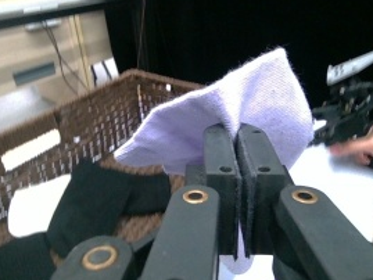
Relative to the camera, the lilac sock at [252, 100] sits at a depth of 126 mm.
Weighing the spot at [287, 3] against the spot at [200, 220] for camera distance, the nearer is the spot at [200, 220].
Between the spot at [86, 223] and the spot at [155, 69], the lens is nearest to the spot at [86, 223].
